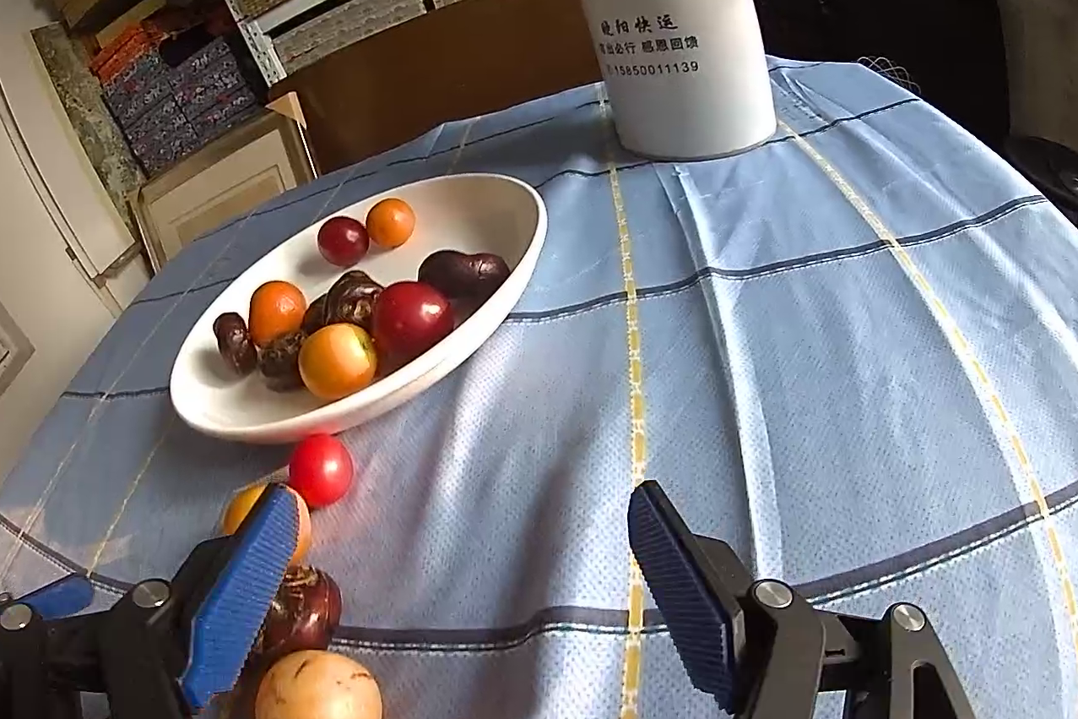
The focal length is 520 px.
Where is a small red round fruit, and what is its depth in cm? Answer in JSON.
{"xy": [321, 471], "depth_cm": 20.8}
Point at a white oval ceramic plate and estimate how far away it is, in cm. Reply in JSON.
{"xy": [488, 200], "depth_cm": 34.5}
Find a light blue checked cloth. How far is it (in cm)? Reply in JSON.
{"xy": [842, 352], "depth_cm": 17.5}
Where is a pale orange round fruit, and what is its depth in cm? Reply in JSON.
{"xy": [319, 711], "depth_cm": 12.0}
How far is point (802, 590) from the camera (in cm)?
12.1
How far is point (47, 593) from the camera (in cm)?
16.2
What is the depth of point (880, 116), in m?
0.281
